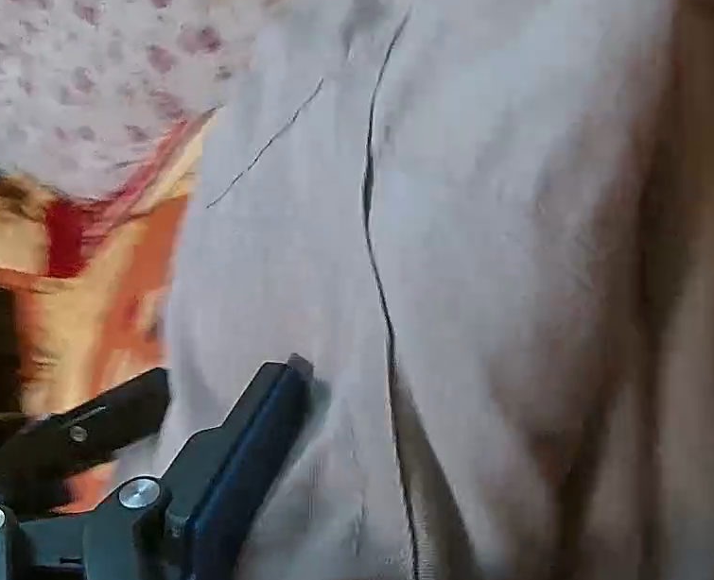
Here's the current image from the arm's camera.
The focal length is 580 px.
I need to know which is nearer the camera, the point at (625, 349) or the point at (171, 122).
The point at (625, 349)

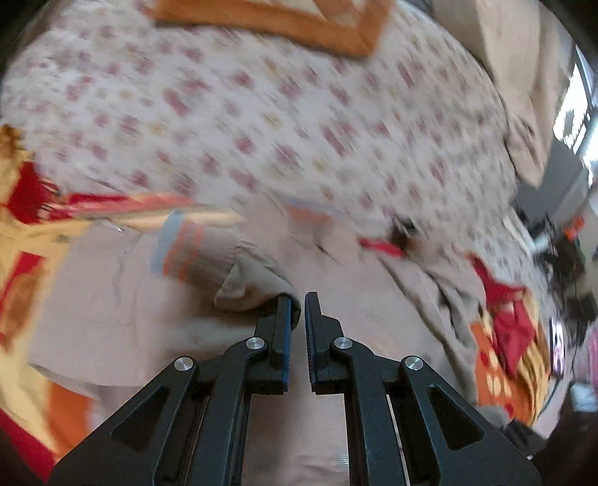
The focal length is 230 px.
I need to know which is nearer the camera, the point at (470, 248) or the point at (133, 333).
The point at (133, 333)

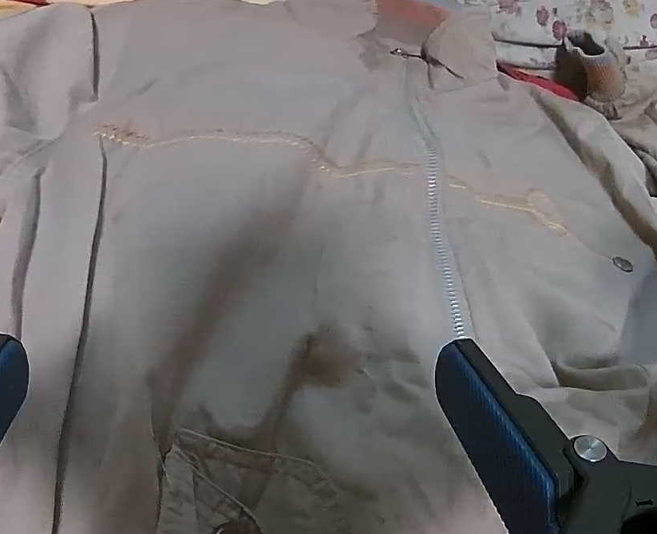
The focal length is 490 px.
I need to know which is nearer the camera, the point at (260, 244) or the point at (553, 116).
The point at (260, 244)

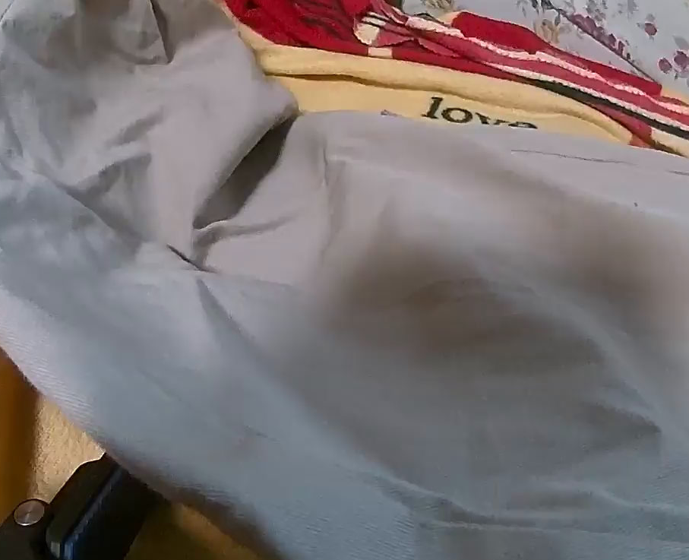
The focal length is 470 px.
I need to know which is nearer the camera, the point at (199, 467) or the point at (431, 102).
The point at (199, 467)

